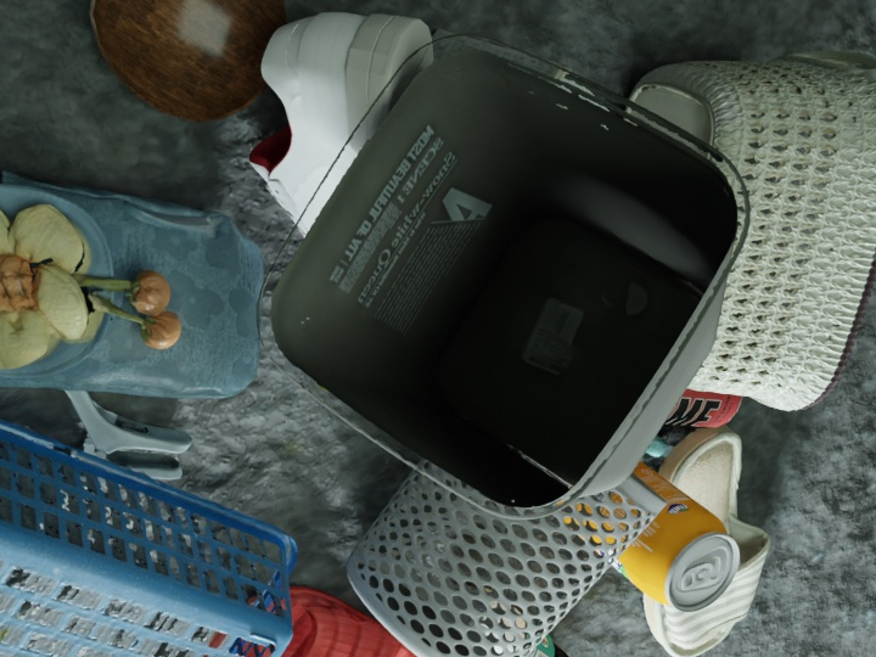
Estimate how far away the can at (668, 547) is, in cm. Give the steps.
Endpoints: (632, 477), (739, 556)
Physical size ≈ 10.4 cm
Size in the image = sqrt((739 - 632)^2 + (556 - 477)^2) = 133 px
Focal length ≈ 1120 px
Depth = focal length * physical size / size in the image = 1120 * 10.4 / 133 = 87.6 cm
